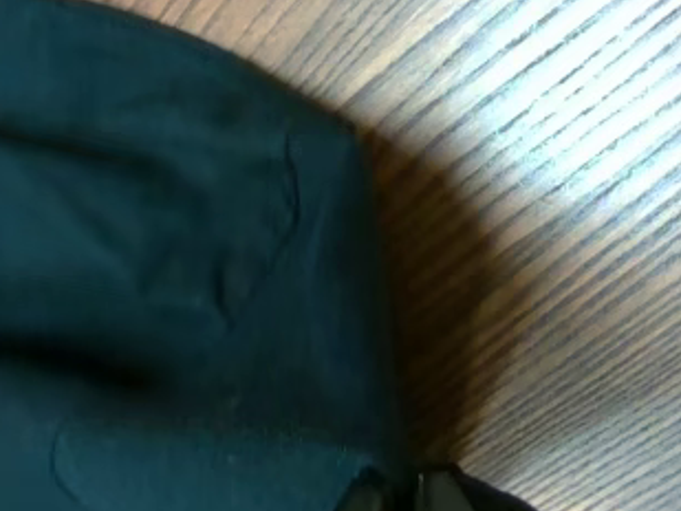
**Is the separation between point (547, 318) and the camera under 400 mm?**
yep

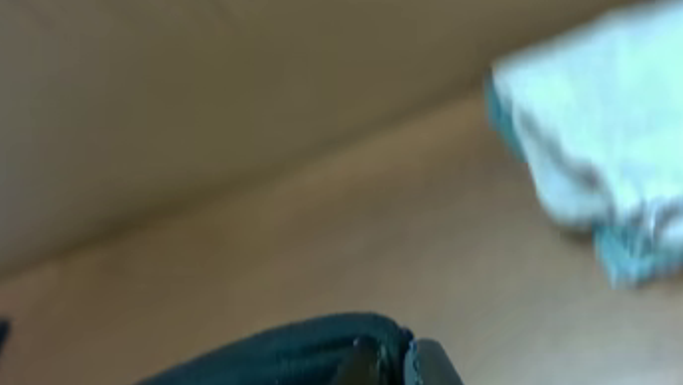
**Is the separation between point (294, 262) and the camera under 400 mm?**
nope

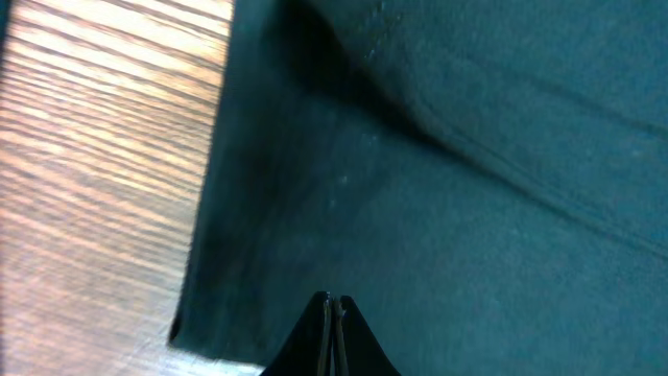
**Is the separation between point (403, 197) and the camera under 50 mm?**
nope

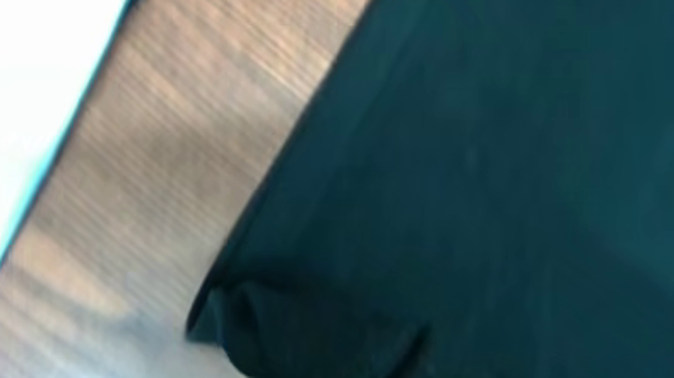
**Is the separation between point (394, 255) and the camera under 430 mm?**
yep

